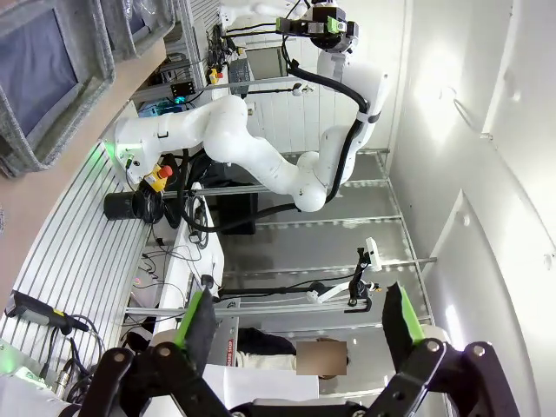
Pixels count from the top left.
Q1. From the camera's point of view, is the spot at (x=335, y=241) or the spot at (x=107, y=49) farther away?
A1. The spot at (x=335, y=241)

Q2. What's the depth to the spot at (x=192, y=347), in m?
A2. 0.11 meters

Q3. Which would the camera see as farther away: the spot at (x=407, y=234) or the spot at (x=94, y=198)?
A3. The spot at (x=407, y=234)

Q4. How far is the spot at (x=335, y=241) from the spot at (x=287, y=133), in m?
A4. 1.46 meters

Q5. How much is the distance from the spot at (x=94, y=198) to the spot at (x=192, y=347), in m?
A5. 0.79 meters

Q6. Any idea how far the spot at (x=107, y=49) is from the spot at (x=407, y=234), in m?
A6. 3.33 meters

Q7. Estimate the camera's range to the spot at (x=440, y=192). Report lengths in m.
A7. 2.64 meters

